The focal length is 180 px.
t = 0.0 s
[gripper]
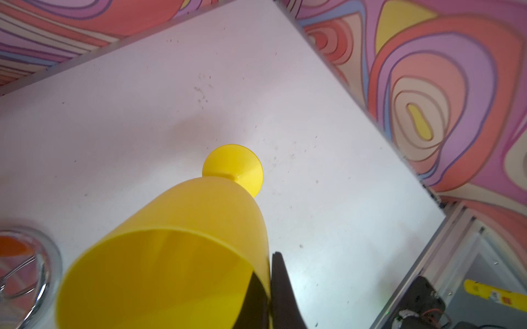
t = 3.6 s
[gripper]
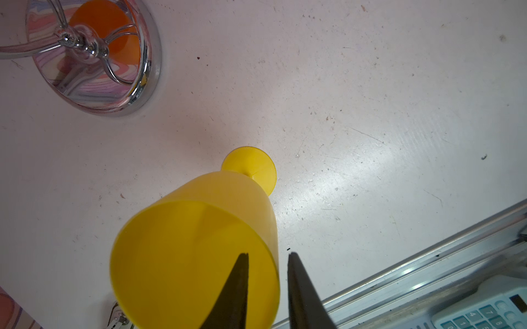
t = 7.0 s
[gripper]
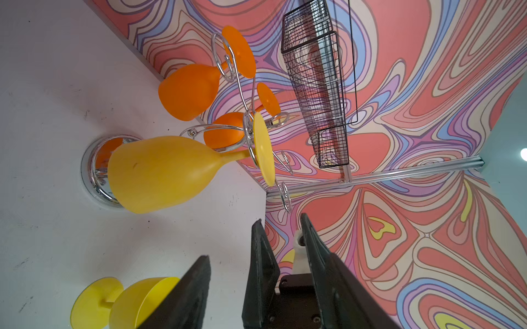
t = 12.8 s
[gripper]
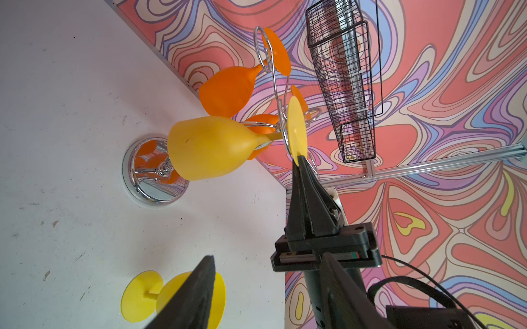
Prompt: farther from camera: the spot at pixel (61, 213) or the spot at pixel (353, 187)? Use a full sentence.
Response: Of the spot at pixel (61, 213) and the spot at pixel (353, 187), the one with the larger depth is the spot at pixel (353, 187).

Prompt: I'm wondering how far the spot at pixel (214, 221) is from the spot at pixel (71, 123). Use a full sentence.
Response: The Euclidean distance from the spot at pixel (71, 123) to the spot at pixel (214, 221) measures 0.372 meters.

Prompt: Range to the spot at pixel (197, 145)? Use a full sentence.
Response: The estimated depth of the spot at pixel (197, 145) from the camera is 0.227 meters.

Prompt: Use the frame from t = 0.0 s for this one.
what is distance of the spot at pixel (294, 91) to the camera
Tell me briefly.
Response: The depth of the spot at pixel (294, 91) is 0.434 meters.

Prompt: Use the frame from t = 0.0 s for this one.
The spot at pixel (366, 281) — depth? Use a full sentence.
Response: The spot at pixel (366, 281) lies at roughly 0.359 meters from the camera.

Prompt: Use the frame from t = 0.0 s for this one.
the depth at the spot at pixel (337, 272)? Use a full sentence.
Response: The spot at pixel (337, 272) appears at a camera distance of 0.352 meters.

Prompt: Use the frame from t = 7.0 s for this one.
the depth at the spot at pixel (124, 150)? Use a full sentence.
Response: In camera coordinates, the spot at pixel (124, 150) has a depth of 0.203 meters.

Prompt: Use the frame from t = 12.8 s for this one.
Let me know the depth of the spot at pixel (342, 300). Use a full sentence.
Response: The image puts the spot at pixel (342, 300) at a depth of 0.065 meters.

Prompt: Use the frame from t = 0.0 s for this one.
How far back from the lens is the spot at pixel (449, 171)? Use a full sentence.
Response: The spot at pixel (449, 171) lies at roughly 0.431 meters from the camera.

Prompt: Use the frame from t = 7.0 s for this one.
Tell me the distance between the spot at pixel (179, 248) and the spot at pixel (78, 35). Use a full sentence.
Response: From the spot at pixel (179, 248) to the spot at pixel (78, 35) it is 0.491 meters.

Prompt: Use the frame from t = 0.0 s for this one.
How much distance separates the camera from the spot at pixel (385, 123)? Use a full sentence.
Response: The spot at pixel (385, 123) lies at roughly 0.500 meters from the camera.

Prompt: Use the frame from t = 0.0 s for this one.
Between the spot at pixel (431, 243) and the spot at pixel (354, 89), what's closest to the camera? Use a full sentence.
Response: Out of the spot at pixel (431, 243) and the spot at pixel (354, 89), closest to the camera is the spot at pixel (431, 243).

